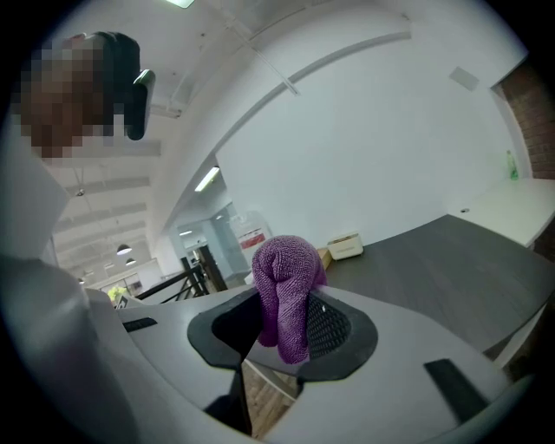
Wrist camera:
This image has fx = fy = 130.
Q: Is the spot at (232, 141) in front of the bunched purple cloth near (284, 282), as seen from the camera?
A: nope
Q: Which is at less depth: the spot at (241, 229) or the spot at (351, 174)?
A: the spot at (351, 174)
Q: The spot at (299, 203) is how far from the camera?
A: about 37.2 inches
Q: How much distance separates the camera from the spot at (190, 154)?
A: about 55.6 inches
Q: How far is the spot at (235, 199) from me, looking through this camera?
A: about 48.9 inches
